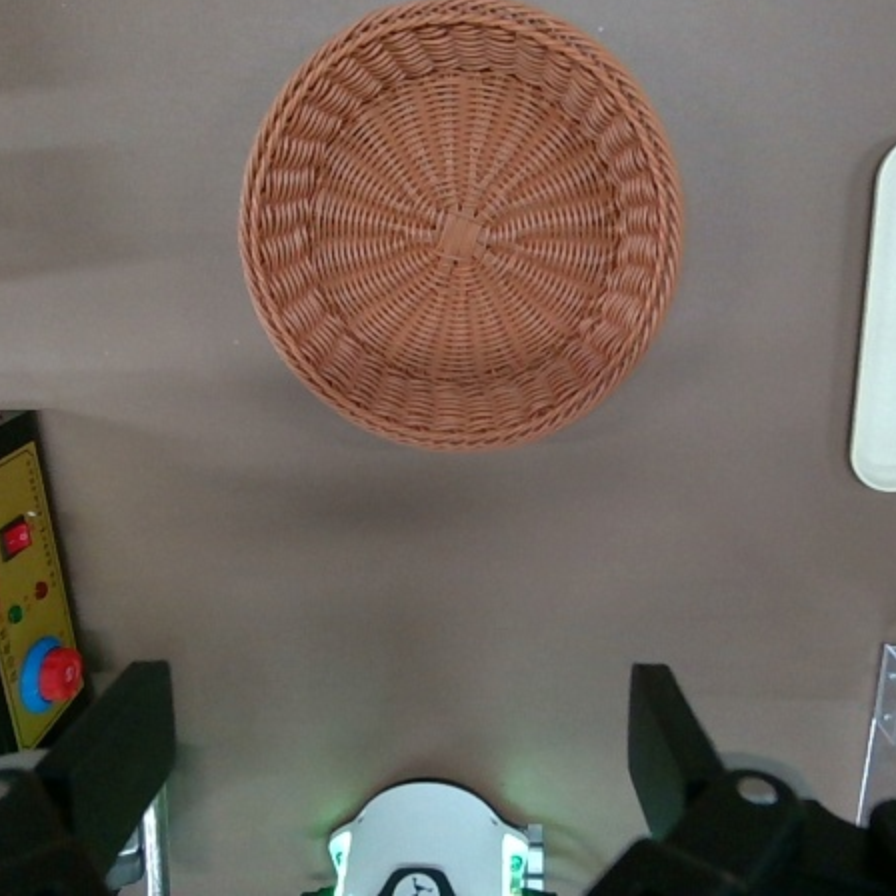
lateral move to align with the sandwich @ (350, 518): no sandwich in view
basket (x, y): (461, 217)
